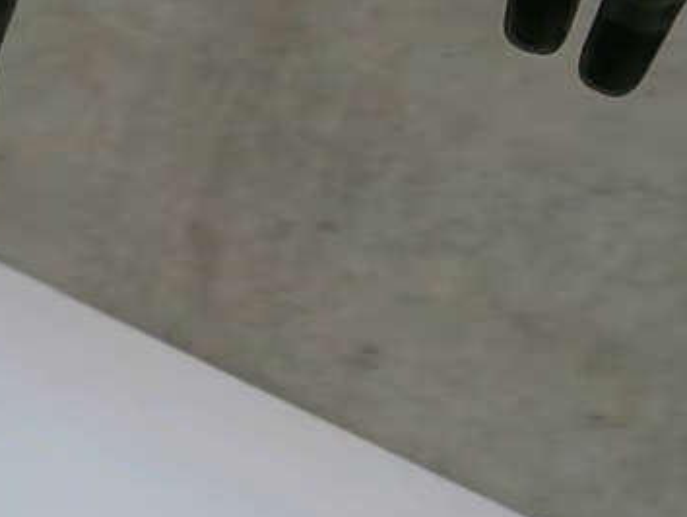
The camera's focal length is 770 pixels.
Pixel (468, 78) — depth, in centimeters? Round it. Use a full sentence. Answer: In this image, the depth of pixel (468, 78) is roughly 64 centimeters.
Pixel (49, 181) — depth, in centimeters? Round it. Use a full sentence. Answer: In this image, the depth of pixel (49, 181) is roughly 75 centimeters.
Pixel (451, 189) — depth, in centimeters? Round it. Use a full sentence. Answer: In this image, the depth of pixel (451, 189) is roughly 66 centimeters.
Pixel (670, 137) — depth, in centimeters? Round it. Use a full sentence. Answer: In this image, the depth of pixel (670, 137) is roughly 61 centimeters.
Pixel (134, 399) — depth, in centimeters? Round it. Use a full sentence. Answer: In this image, the depth of pixel (134, 399) is roughly 61 centimeters.
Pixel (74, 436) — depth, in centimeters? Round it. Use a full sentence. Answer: In this image, the depth of pixel (74, 436) is roughly 53 centimeters.
